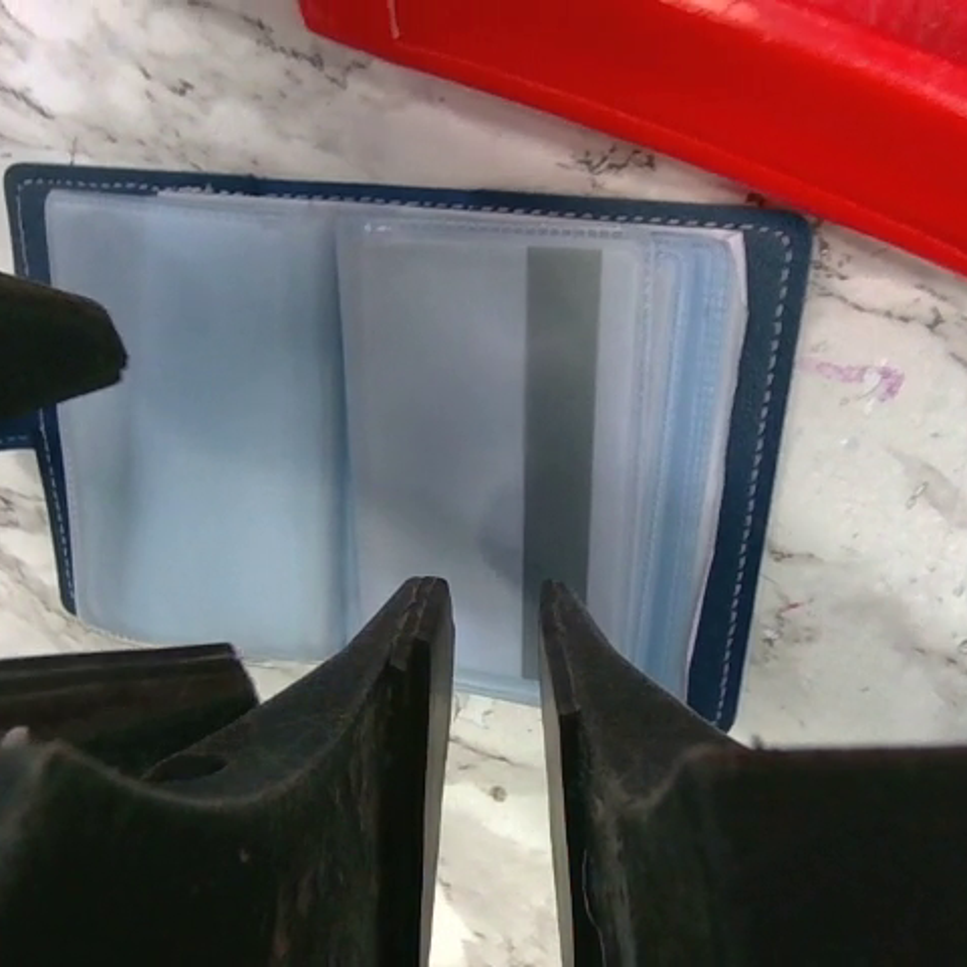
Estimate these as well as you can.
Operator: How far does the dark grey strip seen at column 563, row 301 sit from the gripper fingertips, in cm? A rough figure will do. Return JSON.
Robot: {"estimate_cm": 5}
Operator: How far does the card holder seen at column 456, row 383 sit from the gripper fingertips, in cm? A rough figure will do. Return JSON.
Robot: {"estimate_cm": 4}
